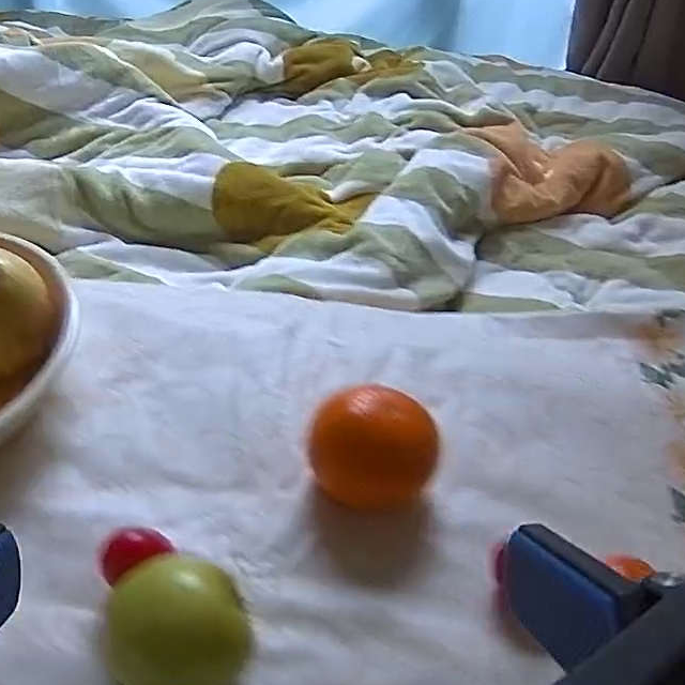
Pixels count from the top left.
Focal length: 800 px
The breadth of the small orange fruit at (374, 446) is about 5.5 cm.
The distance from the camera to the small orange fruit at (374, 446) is 32.2 cm.
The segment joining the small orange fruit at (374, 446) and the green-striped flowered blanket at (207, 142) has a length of 63.4 cm.
